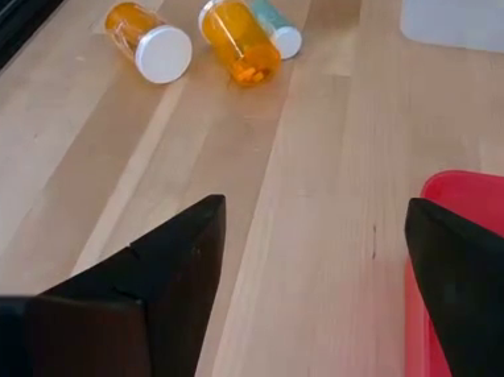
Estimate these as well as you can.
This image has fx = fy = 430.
true width of the translucent orange medicine bottle @ column 236, row 36 (cm): 4
the white cap @ column 162, row 53 physical width (cm): 4
range the white cap @ column 162, row 53 to the translucent orange medicine bottle @ column 236, row 36 (cm): 6
